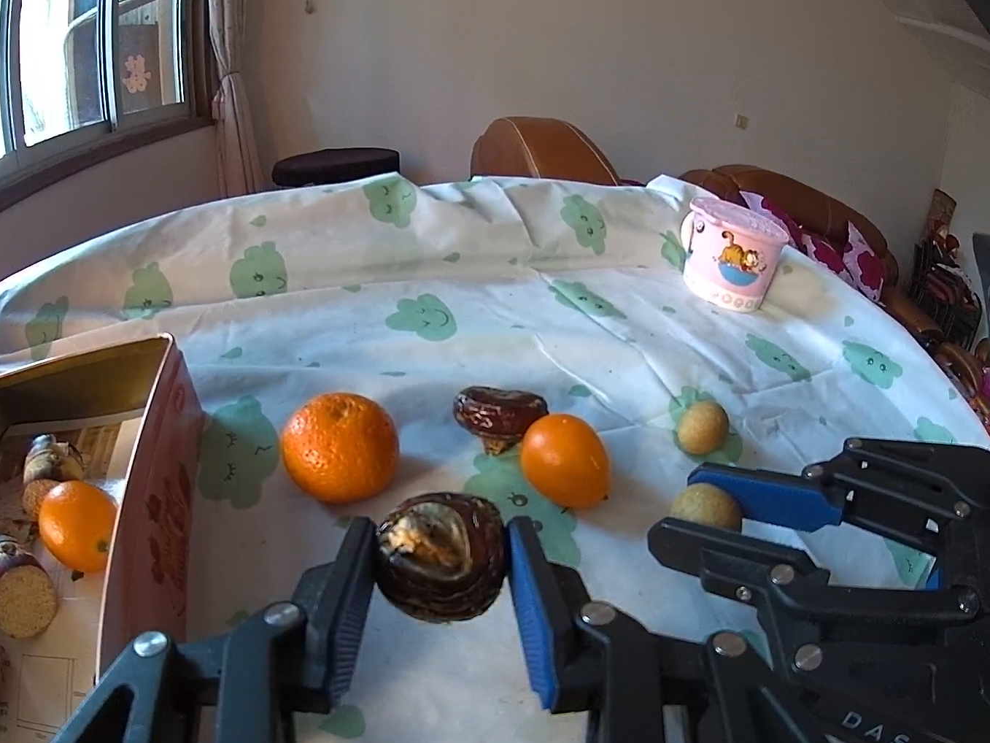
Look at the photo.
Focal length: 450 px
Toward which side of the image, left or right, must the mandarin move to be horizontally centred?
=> right
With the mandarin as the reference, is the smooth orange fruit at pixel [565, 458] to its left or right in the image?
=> right
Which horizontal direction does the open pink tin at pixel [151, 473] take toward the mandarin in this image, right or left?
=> right
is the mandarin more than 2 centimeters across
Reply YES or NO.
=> YES
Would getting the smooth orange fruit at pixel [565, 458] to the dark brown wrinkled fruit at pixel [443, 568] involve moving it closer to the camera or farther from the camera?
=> closer
